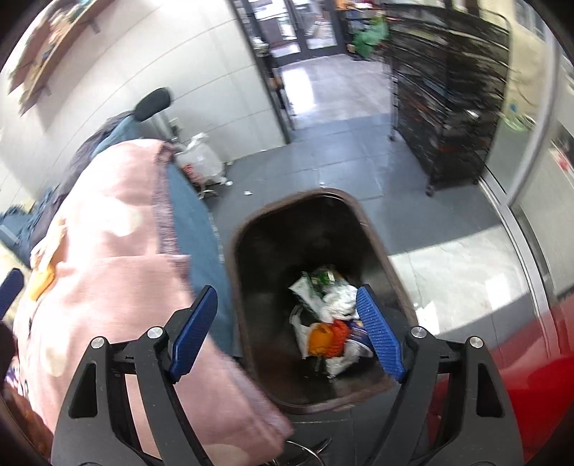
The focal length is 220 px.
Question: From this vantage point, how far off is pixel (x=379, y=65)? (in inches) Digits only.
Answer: 92.0

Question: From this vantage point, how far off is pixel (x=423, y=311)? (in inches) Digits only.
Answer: 24.8

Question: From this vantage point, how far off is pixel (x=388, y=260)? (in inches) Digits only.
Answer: 9.8

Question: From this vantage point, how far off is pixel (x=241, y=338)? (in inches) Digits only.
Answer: 9.8

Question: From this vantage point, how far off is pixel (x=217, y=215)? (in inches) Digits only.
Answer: 46.1

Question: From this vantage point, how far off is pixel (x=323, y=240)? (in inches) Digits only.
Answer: 16.9

